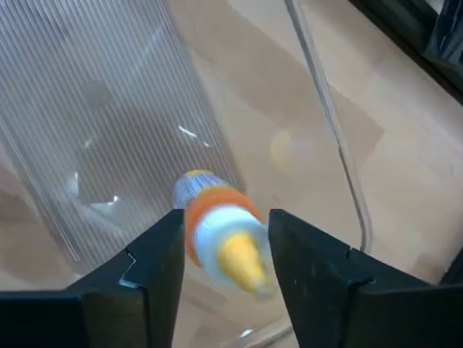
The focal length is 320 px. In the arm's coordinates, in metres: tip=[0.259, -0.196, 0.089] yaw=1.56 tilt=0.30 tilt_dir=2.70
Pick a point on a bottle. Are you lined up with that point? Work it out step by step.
Bottle: pixel (220, 227)
Spot straight below the gripper: (235, 226)
Offset right in the picture ≈ -0.006 m
Offset up in the picture ≈ 0.000 m
Picture right, in the arm's axes = (cos(yaw), sin(yaw)) = (cos(1.56), sin(1.56)) = (0.011, 1.000)
Picture up, in the arm's axes = (-sin(yaw), cos(yaw)) = (-1.000, 0.011)
Move = offset right × picture right + offset up × picture up = -0.006 × (0.011, 1.000) + 0.000 × (-1.000, 0.011) = (0.000, -0.006) m
Goal = tip + move = (0.259, -0.196) + (0.000, -0.006) = (0.259, -0.202) m
Distance to move = √(0.000² + (-0.006)²) = 0.006 m
Lined up (within 0.02 m)? 0.006 < 0.02, so yes
